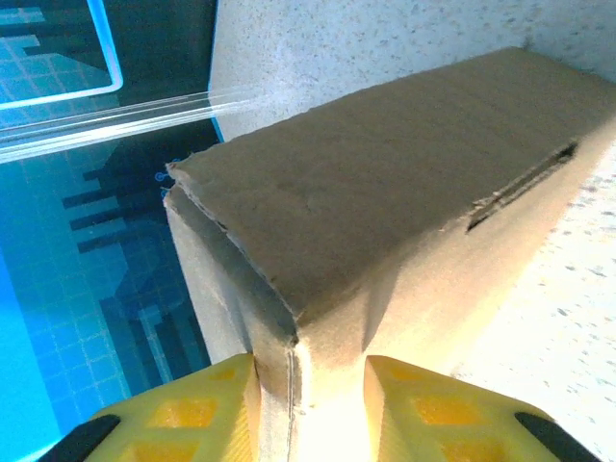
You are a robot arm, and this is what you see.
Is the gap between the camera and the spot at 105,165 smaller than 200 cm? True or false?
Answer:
true
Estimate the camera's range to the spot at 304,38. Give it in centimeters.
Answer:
33.2 cm
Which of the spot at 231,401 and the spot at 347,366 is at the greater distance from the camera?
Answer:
the spot at 347,366
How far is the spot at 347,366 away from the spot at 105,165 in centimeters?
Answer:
74.2 cm
